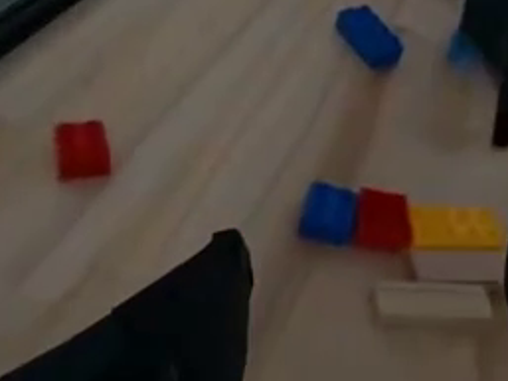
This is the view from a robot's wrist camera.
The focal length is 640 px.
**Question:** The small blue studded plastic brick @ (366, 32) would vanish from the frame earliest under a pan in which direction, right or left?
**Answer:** left

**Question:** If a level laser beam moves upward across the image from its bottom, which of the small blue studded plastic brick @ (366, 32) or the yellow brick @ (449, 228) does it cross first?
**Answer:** the yellow brick

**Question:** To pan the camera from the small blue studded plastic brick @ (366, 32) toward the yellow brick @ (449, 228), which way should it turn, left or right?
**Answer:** right

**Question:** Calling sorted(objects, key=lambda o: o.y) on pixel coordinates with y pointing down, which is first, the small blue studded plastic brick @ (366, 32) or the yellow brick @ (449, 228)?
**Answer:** the small blue studded plastic brick

